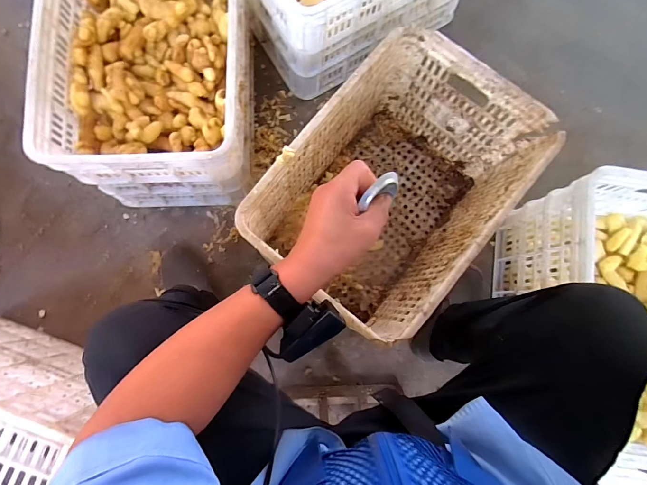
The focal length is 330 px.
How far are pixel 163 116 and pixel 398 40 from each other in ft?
1.654

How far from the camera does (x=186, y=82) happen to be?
2.257ft

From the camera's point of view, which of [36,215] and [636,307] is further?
[36,215]

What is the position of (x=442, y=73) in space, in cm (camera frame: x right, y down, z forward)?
(23.7, -33.5, 68.0)

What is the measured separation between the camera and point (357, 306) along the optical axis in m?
0.813

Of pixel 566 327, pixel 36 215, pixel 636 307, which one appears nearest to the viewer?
pixel 636 307

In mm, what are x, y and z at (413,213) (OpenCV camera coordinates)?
(231, -74, 865)

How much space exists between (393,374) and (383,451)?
21.45 inches

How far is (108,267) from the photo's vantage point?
2.609ft

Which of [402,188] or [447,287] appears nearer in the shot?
[447,287]

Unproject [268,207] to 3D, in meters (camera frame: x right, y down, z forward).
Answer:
(-0.112, -0.068, 0.657)

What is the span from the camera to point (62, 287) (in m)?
0.780

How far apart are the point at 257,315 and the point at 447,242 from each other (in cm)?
52.9

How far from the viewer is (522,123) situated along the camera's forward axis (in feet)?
2.137

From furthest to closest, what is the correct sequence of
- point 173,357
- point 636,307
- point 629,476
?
point 629,476 → point 636,307 → point 173,357

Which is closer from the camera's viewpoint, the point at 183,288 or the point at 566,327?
the point at 566,327

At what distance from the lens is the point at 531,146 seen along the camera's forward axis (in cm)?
67.2

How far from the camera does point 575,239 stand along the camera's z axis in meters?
0.609

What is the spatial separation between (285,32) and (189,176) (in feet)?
1.253

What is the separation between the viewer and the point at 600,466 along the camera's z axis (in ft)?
1.245

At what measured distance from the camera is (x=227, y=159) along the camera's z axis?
1.959 ft

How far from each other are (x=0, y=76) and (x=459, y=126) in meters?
1.201

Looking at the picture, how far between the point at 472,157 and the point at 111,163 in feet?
2.533
